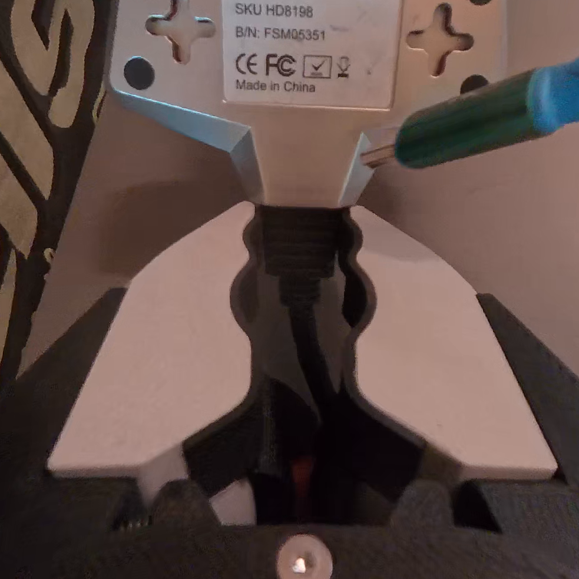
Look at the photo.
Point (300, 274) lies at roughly 5 in from the camera.
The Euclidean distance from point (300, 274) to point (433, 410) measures 3 in.
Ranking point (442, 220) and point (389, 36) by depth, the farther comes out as point (442, 220).
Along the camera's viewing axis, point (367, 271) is 4 in out.
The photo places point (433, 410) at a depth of 3 in.
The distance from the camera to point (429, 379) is 3 in.
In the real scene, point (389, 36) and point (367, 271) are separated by 2 in, point to point.
